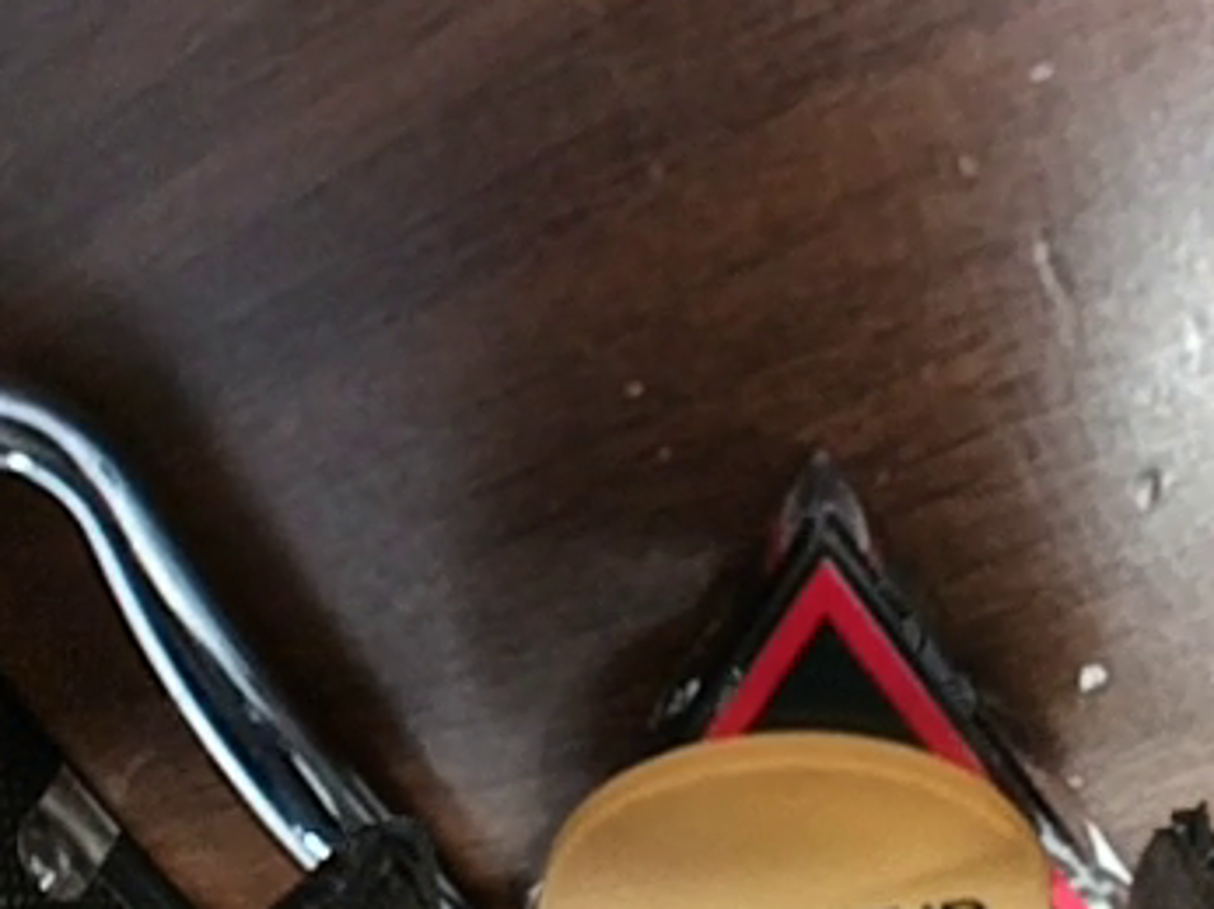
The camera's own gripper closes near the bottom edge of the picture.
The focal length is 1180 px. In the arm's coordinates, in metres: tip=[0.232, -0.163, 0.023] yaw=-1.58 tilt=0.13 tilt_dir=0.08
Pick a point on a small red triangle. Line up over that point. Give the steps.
Small red triangle: at (827, 634)
Where the gripper would land: (783, 878)
Gap right in the image ≈ 0.004 m
Gap up in the image ≈ 0.025 m
Image right, in the arm's axes = (cos(yaw), sin(yaw)) = (cos(-1.58), sin(-1.58)) = (-0.009, -1.000)
Image up, in the arm's axes = (-sin(yaw), cos(yaw)) = (1.000, -0.009)
Move = gap right · image right + gap up · image up = 0.004 · (-0.009, -1.000) + 0.025 · (1.000, -0.009) = (0.025, -0.004) m
Target = tip + move = (0.232, -0.163) + (0.025, -0.004) = (0.257, -0.167) m
Distance to move = √(0.025² + (-0.004)²) = 0.025 m
Lined up already (within 0.02 m)? 0.025 ≥ 0.02, so no
